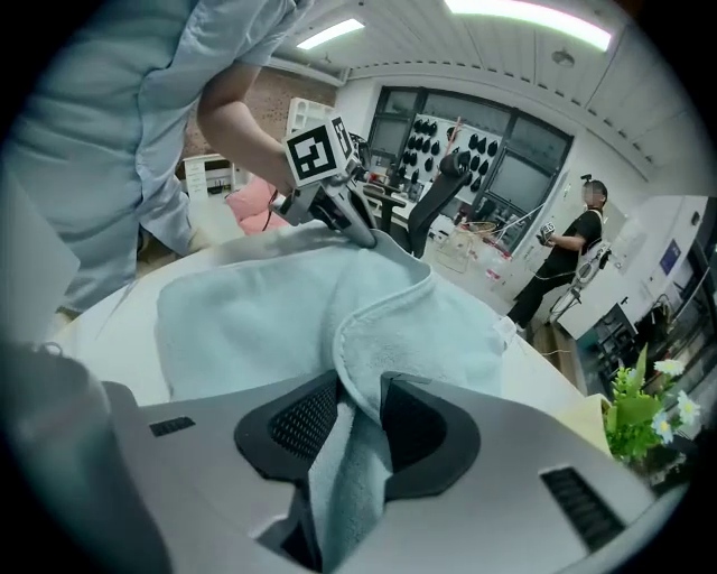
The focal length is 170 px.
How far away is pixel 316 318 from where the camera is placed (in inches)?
5.91

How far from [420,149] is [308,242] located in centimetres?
351.6

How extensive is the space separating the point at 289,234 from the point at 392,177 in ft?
11.448

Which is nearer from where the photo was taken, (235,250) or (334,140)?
(334,140)

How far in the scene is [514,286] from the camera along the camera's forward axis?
1723 millimetres

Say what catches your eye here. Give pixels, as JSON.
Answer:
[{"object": "hem", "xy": [340, 354]}]

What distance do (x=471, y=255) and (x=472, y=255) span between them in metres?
0.020

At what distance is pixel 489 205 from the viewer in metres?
2.114

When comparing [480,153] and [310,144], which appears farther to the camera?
[480,153]

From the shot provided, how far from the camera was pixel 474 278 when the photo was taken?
2.033 metres

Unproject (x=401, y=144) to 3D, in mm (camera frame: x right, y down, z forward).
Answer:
(794, -2761, 2563)

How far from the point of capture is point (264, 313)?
0.145m

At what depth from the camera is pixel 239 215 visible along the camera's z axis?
817mm

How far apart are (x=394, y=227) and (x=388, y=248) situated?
1.180 metres

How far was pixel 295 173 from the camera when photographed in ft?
0.592

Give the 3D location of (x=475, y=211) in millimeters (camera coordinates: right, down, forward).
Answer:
(1879, -1279, 2284)

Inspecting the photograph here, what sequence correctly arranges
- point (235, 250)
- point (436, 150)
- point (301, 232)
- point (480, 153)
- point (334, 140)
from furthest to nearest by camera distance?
point (436, 150) → point (480, 153) → point (301, 232) → point (235, 250) → point (334, 140)

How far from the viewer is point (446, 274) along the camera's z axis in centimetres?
191.9
